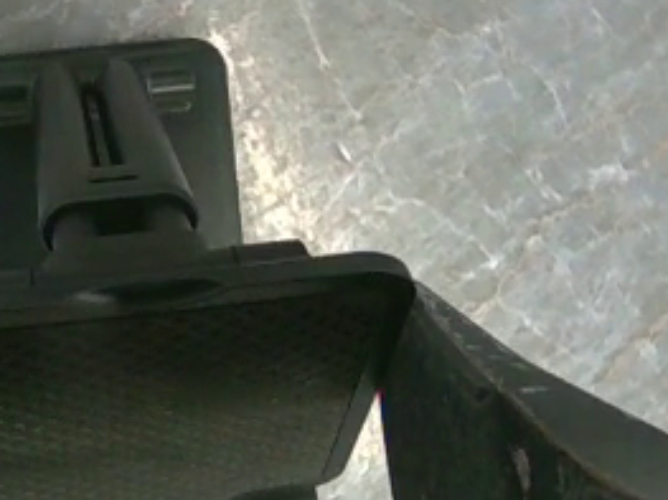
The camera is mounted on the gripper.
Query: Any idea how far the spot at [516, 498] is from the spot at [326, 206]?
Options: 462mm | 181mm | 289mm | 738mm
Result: 181mm
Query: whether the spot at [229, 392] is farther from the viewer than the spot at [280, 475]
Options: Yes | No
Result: No
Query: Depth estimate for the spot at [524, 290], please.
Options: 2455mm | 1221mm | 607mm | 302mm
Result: 302mm
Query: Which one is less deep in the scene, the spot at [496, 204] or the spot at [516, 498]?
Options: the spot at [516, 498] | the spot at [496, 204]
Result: the spot at [516, 498]
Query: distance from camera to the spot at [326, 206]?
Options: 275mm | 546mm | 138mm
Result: 275mm
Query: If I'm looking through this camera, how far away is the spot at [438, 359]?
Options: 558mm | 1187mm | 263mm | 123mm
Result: 123mm
